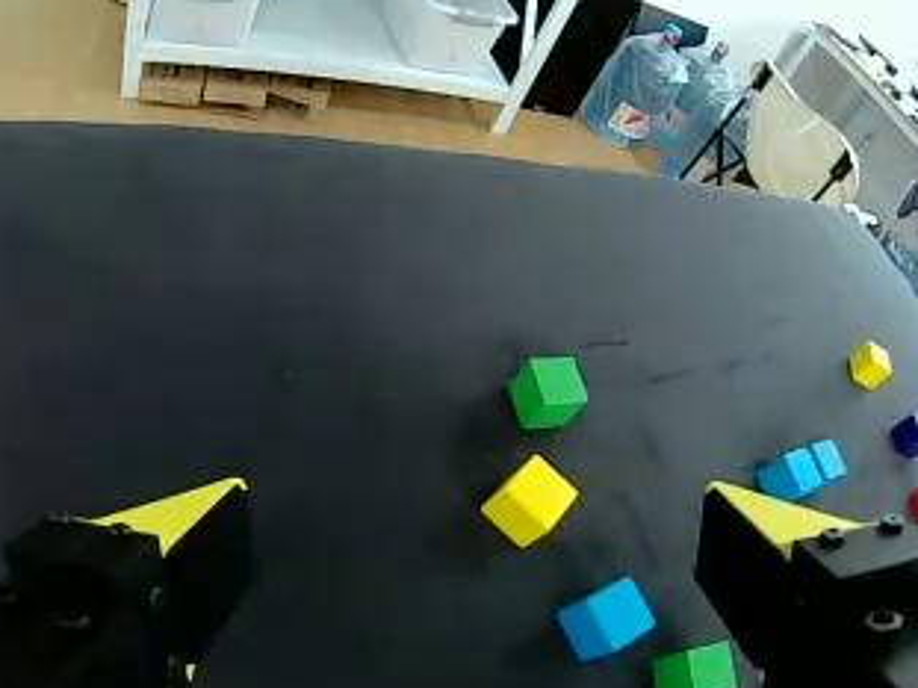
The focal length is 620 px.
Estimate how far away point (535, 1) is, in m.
1.76
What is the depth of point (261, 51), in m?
1.44
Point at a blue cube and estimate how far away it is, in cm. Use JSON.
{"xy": [612, 618], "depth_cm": 25.1}
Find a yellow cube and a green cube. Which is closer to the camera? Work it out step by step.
Yellow cube: pixel (535, 494), depth: about 28.2 cm
Green cube: pixel (547, 391), depth: about 33.0 cm
Comparison: 28.2 < 33.0
Closer to the camera: yellow cube
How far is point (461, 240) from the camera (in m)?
0.42
